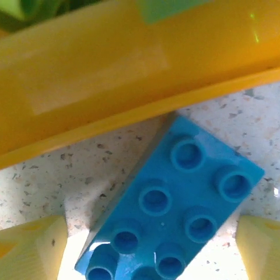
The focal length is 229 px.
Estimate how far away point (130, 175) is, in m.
0.082
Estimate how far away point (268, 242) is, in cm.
7.1
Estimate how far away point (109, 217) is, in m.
0.072
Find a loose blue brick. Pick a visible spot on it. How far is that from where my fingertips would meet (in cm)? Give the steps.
Where the fingertips would meet: pixel (151, 227), depth ≈ 9.3 cm
Loose blue brick: pixel (171, 204), depth ≈ 6.6 cm
Ahead = object depth − fingertip depth = 6.6 − 9.3 = -2.7 cm
Right of the fingertips ≈ 0.5 cm
Down from the fingertips ≈ -1.7 cm
Distance = √(ahead² + right² + down²) = √((-2.7)² + 0.5² + (-1.7)²) = 3.2 cm
